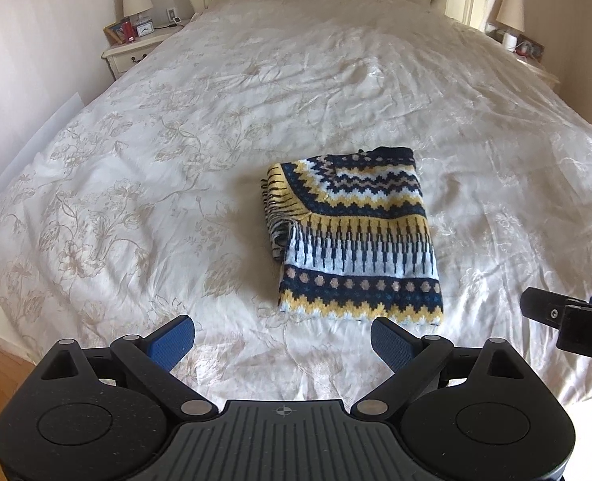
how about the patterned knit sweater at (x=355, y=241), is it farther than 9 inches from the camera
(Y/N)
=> Y.
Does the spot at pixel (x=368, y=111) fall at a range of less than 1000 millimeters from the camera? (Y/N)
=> Y.
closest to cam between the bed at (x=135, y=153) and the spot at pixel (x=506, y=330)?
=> The spot at pixel (x=506, y=330) is closer.
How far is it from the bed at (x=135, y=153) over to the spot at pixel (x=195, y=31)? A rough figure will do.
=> Looks like 85 centimeters.
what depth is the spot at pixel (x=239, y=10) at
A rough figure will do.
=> It's about 112 centimeters away.
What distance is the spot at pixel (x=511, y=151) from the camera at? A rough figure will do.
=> Its depth is about 47 centimeters.
